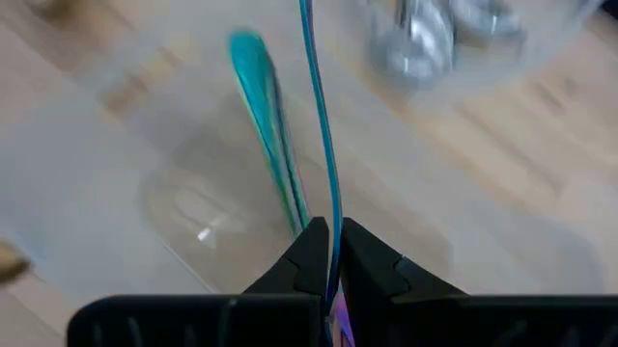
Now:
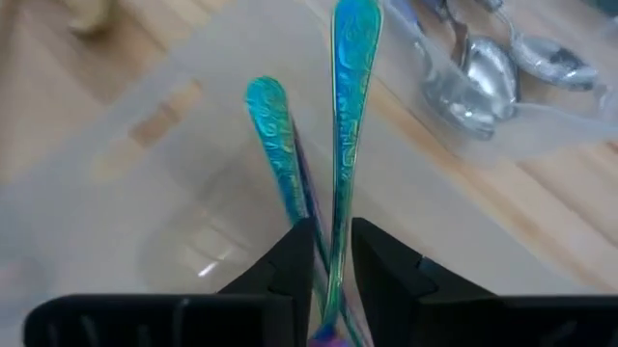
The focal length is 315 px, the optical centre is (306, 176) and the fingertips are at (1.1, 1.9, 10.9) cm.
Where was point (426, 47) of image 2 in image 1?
[373, 7]
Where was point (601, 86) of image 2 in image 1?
[523, 32]
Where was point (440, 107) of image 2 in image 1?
[388, 63]
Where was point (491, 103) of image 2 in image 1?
[431, 55]
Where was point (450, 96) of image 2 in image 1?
[394, 51]
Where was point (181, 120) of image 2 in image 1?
[152, 90]
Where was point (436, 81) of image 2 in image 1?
[380, 39]
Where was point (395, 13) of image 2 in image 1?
out of view
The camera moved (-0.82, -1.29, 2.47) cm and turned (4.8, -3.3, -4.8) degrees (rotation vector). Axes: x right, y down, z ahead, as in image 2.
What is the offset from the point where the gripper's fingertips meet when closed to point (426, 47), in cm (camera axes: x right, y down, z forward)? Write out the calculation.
In image 1: (373, 7)
Lens distortion: small
With the camera's turn undone = (373, 7) rotated by (-4.8, 3.3, 4.8) degrees = (402, 44)
Parallax in x = 402 − 426 = -24 px
Pixels from centre = 402 − 306 = 96 px
Depth = (focal length × move right − pixels from centre × move ahead) ÷ parallax = (315 × (-0.82) − 96 × 2.47) ÷ (-24) = (-258.3 − 237.12) ÷ (-24) = -495.42 ÷ (-24) = 20.6 cm
Right of the camera = (x − centre x) × depth ÷ focal length = (426 − 306) × 20.6 ÷ 315 = 7.8 cm
Down from the camera = (y − centre y) × depth ÷ focal length = (47 − 176) × 20.6 ÷ 315 = -8.4 cm
From the fingertips = (right, down, depth) − fingertips = (7.8, -8.4, 20.6) − (1.1, 1.9, 10.9) = (6.7, -10.3, 9.7) cm
Would the fingertips close on that exact spot? no
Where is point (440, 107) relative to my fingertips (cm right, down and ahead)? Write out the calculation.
In image 1: (388, 63)
Lens distortion: small
With the camera's turn undone = (388, 63) rotated by (-4.8, 3.3, 4.8) degrees = (413, 98)
Parallax in x = 413 − 440 = -27 px
Pixels from centre = 413 − 306 = 107 px
Depth = (focal length × move right − pixels from centre × move ahead) ÷ parallax = (315 × (-0.82) − 107 × 2.47) ÷ (-27) = (-258.3 − 264.29) ÷ (-27) = -522.59 ÷ (-27) = 19.4 cm
Right of the camera = (x − centre x) × depth ÷ focal length = (440 − 306) × 19.4 ÷ 315 = 8.3 cm
Down from the camera = (y − centre y) × depth ÷ focal length = (107 − 176) × 19.4 ÷ 315 = -4.2 cm
From the fingertips = (right, down, depth) − fingertips = (8.3, -4.2, 19.4) − (1.1, 1.9, 10.9) = (7.2, -6.1, 8.5) cm
Would the fingertips close on that exact spot? no
